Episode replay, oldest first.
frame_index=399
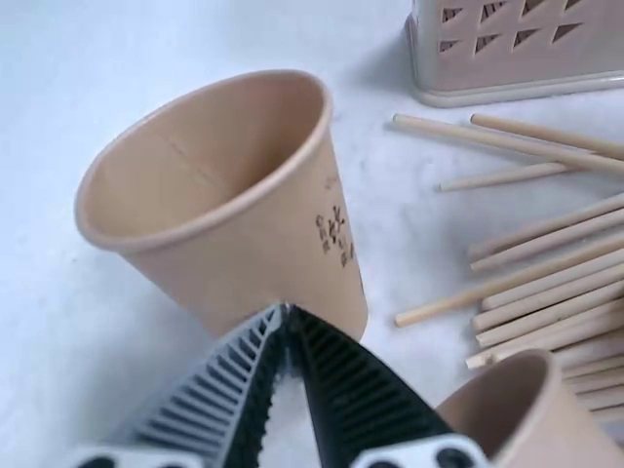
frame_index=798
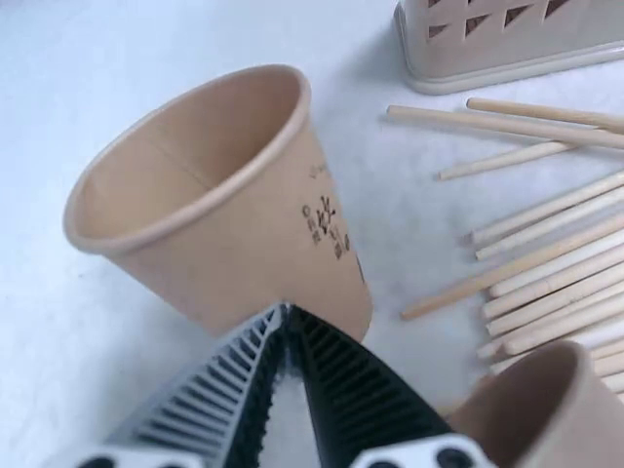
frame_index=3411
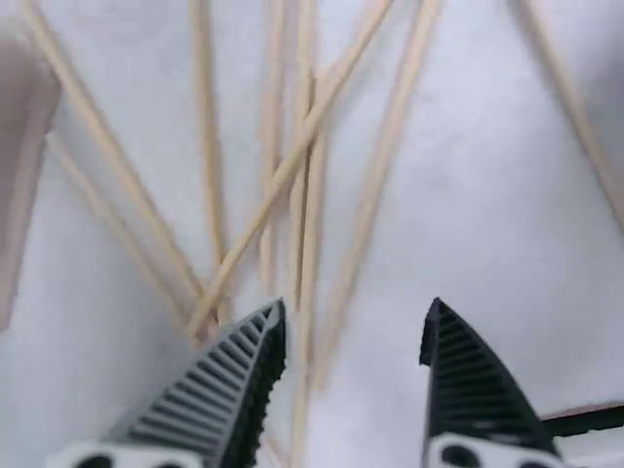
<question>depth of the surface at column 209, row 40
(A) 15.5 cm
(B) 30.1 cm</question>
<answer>A</answer>
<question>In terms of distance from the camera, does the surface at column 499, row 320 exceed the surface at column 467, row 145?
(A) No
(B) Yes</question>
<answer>B</answer>
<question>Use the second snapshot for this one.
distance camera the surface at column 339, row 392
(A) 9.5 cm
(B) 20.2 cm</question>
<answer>A</answer>
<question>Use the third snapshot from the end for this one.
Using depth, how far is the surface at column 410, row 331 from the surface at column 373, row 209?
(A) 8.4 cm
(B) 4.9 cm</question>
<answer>B</answer>
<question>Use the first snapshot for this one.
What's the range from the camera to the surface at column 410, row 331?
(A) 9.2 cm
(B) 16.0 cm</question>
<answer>B</answer>
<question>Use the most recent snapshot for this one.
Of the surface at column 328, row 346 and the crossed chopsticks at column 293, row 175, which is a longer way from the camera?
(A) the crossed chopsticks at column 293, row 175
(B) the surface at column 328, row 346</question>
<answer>B</answer>
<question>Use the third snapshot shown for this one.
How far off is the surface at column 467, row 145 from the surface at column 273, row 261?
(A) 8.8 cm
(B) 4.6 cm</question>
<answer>A</answer>
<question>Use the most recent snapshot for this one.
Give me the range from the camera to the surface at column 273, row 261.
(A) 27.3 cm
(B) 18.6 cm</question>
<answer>B</answer>
